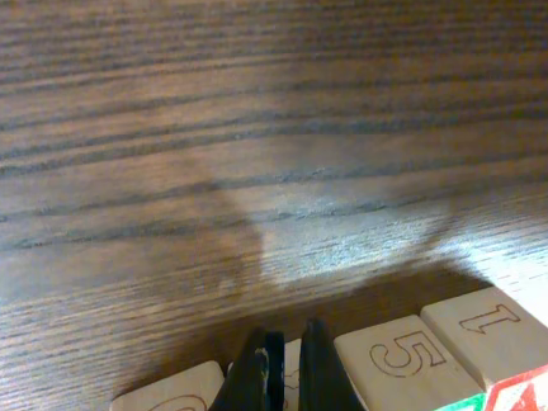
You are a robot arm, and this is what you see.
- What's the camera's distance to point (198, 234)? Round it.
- around 4 in
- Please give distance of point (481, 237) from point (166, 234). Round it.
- around 4 in
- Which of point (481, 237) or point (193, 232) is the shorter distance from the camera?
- point (193, 232)
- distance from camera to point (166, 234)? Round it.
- around 4 in
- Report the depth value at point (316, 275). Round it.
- around 4 in
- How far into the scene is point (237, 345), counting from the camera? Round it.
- around 5 in
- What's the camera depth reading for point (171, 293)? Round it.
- around 4 in
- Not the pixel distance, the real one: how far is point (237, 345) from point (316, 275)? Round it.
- around 1 in
